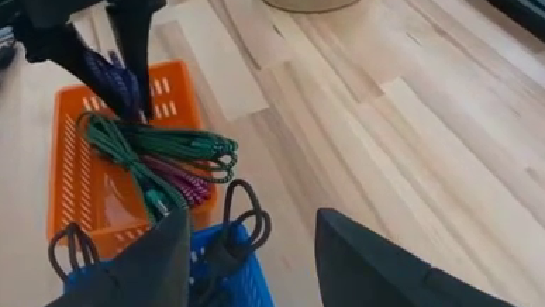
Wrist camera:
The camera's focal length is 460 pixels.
Which has the larger distance to the camera, pixel 233,238 or pixel 309,282?
Answer: Pixel 309,282.
Tell me if pixel 424,111 is nearer to the camera than 30 cm. Return a boolean.
Answer: False
Camera-to-pixel 6,238 range (centimetres)?
Answer: Roughly 34.4 cm.
Looking at this photo, what's the depth of pixel 493,13 (centimetres)?
Answer: Roughly 47.9 cm.
Camera-to-pixel 142,2 range (centimetres)?
Answer: Roughly 23.5 cm.
What's the camera depth reading for pixel 164,121 (centimetres)?
Answer: Roughly 39.8 cm.
